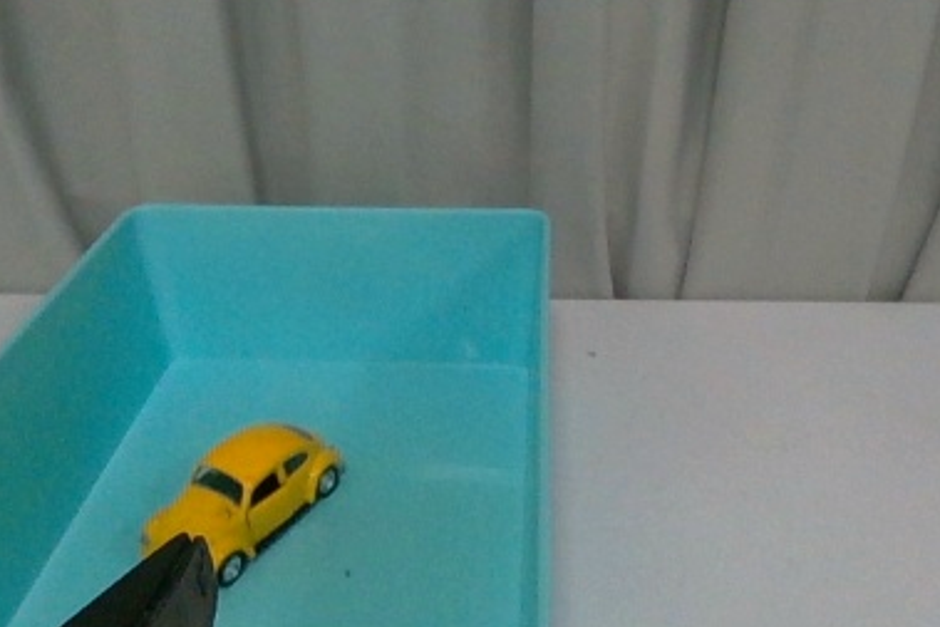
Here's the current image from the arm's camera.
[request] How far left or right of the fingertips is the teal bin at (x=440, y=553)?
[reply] Left: 1.5 inches.
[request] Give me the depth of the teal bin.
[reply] 17.9 inches.
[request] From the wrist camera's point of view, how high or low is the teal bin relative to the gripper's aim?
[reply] Down: 9.6 inches.
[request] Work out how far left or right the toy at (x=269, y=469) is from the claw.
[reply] Left: 4.5 inches.
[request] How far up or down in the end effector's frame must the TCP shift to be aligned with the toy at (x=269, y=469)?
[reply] Down: 8.1 inches.
